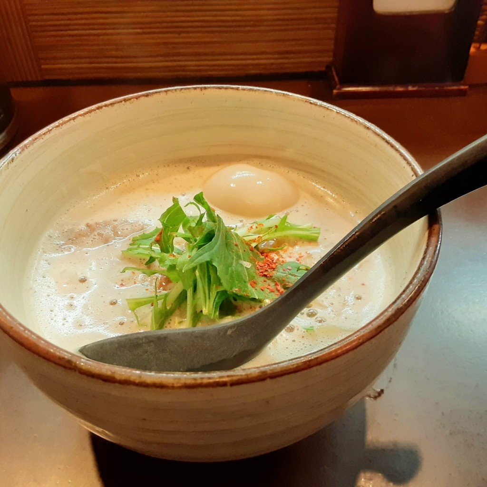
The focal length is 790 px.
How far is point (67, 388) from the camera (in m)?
0.28
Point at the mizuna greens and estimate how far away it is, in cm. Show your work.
Pixel: (214, 263)
Opposite edges: (123, 271), (317, 238)
Apparent size = √((317 − 123)² + (271 − 238)²) = 197 px
Actual size ≈ 8.6 cm
Distance = focal length × actual size ÷ apparent size = 790 × 8.6 ÷ 197 = 34.5 cm
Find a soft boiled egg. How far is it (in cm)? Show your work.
Pixel: (249, 190)
Opposite edges: (203, 186), (298, 196)
Apparent size = √((298 − 203)² + (196 − 186)²) = 96 px
Actual size ≈ 5.0 cm
Distance = focal length × actual size ÷ apparent size = 790 × 5.0 ÷ 96 = 41.1 cm
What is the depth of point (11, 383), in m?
0.37
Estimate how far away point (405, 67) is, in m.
0.54
